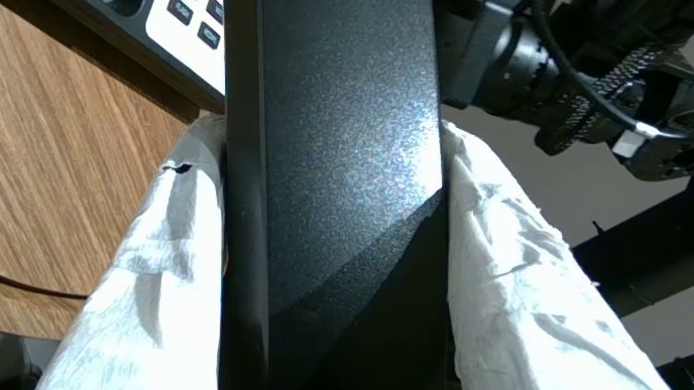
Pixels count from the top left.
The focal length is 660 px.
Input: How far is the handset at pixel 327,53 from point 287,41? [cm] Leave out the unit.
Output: 0.6
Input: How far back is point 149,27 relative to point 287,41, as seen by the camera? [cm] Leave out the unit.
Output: 15.8
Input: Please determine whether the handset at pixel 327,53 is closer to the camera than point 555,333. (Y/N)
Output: N
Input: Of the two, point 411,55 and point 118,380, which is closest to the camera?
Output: point 118,380
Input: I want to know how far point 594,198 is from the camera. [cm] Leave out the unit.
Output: 97.1
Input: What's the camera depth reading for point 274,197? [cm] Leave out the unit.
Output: 9.2
